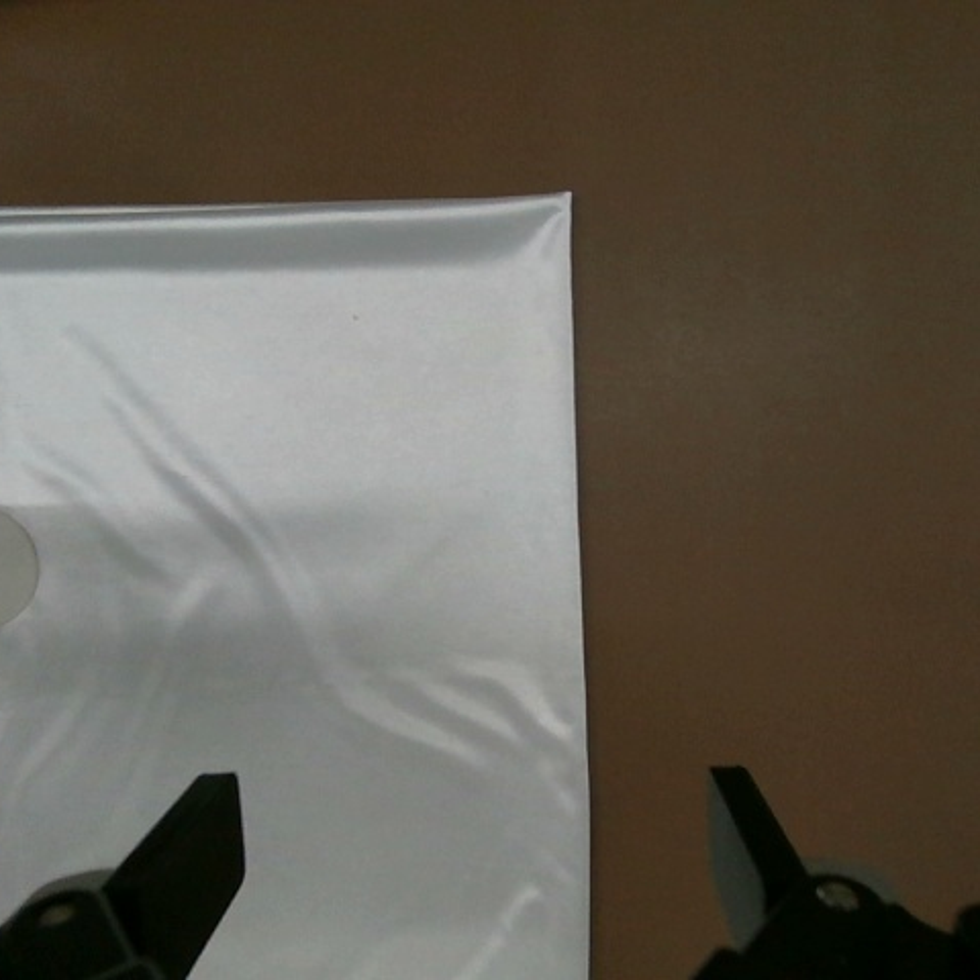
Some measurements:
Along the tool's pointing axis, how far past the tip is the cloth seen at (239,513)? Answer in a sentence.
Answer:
Along the gripper's pointing direction, the cloth seen at (239,513) lies ahead of the fingertips by 15.4 in.
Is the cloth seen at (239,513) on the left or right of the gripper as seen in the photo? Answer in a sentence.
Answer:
Relative to the gripper, the cloth seen at (239,513) is on the left.
